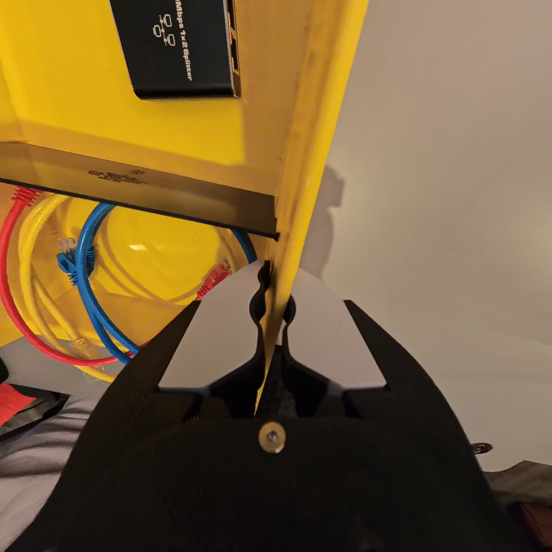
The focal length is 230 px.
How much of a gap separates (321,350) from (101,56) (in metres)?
0.203

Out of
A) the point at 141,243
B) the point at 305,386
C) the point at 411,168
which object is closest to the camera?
the point at 305,386

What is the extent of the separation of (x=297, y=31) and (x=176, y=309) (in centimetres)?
22.8

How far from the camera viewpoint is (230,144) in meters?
0.154

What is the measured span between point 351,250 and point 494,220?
0.103 m

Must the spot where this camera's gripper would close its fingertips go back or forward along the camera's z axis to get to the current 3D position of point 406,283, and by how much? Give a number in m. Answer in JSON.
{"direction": "forward", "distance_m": 0.059}

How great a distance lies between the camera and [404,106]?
14.0 centimetres

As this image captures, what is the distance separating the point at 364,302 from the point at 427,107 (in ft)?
0.487

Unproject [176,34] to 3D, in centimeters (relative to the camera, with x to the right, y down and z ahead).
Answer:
(-4.9, -11.9, 11.4)

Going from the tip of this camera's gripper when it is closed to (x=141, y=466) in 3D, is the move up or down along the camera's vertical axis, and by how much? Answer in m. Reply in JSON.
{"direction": "down", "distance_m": 0.044}

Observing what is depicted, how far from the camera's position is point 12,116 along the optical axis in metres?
0.154

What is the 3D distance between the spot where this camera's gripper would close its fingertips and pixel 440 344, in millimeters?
210

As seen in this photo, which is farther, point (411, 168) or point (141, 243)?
point (141, 243)

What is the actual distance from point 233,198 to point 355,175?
0.088 meters

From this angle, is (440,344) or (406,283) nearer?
(406,283)

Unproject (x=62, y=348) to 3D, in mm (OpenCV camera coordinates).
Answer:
(-173, 59, 188)

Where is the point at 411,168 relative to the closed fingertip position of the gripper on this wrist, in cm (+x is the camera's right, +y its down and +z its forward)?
(9.4, -6.7, 1.2)

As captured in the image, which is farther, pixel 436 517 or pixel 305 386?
pixel 305 386

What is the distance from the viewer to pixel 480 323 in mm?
221

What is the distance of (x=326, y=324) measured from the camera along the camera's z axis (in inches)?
3.33

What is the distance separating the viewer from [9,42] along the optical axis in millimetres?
137

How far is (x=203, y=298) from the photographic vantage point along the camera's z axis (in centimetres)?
9.8

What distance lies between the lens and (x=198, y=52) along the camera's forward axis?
0.117m

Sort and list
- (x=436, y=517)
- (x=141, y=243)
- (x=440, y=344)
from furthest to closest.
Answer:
(x=440, y=344) → (x=141, y=243) → (x=436, y=517)

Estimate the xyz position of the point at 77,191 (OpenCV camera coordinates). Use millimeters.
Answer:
(-93, -40, 109)

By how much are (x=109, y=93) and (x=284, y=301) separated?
0.563 feet

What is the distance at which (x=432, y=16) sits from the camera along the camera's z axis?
0.395ft
